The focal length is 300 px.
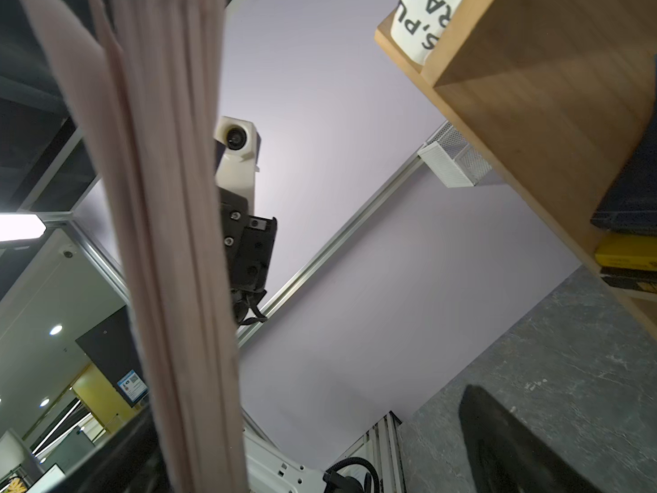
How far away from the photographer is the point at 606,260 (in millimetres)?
231

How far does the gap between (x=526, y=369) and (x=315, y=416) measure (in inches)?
18.97

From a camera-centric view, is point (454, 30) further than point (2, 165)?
No

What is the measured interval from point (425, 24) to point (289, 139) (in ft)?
1.802

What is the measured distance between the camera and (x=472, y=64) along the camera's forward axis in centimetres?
23.9

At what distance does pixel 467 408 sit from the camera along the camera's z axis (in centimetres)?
9.1

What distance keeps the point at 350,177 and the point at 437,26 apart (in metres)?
0.510

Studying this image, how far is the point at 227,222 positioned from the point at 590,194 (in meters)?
0.288

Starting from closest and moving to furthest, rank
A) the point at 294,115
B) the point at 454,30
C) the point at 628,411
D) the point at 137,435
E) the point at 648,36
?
the point at 137,435 < the point at 454,30 < the point at 648,36 < the point at 628,411 < the point at 294,115

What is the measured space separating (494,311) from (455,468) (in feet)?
1.030

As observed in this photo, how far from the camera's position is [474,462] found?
0.289 feet

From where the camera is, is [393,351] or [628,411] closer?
[628,411]

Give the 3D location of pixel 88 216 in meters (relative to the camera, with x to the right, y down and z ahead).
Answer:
(-0.636, -0.077, 0.781)

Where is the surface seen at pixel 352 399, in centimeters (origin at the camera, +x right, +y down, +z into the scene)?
(5.8, 34.5, 75.5)

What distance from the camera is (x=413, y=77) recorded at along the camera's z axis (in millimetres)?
248

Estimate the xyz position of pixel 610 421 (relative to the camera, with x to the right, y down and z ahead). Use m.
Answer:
(0.346, 0.201, 0.389)

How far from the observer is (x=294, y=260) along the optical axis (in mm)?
741

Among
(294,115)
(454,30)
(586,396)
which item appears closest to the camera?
(454,30)

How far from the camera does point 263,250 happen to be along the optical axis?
261 millimetres

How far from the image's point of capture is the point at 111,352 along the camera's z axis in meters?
0.834

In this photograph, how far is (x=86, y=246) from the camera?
768mm

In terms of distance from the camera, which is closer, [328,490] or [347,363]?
[328,490]

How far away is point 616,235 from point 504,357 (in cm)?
44.6
